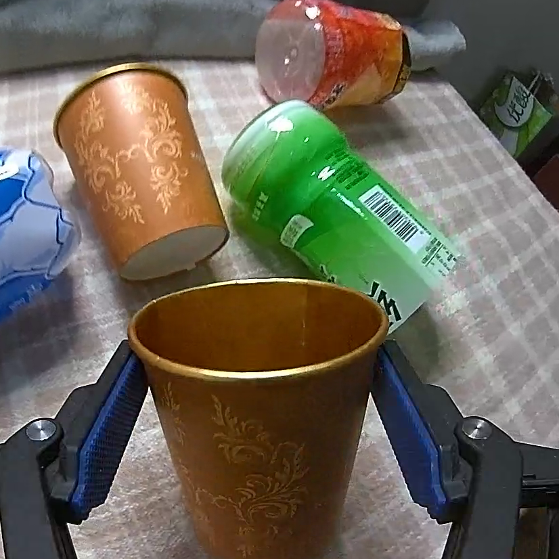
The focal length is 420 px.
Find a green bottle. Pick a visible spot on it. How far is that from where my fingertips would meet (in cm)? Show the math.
Where the fingertips would meet: at (259, 348), depth ≈ 13.1 cm
Green bottle: at (292, 168), depth ≈ 18.7 cm
Forward = object depth - fingertip depth = 18.7 - 13.1 = 5.6 cm
Right of the fingertips ≈ 1.5 cm
Down from the fingertips ≈ -6.7 cm
Total distance = sqrt(forward^2 + right^2 + down^2) = sqrt(5.6^2 + 1.5^2 + (-6.7)^2) = 8.9 cm
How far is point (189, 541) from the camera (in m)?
0.132
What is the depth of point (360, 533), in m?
0.149
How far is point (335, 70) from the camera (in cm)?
25.1
